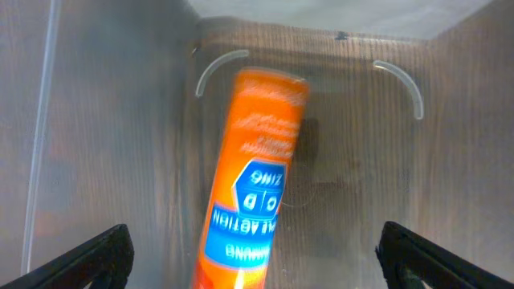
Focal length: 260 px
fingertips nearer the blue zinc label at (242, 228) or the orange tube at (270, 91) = the blue zinc label
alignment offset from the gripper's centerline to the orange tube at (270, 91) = right: 0.5 cm, up: 4.8 cm
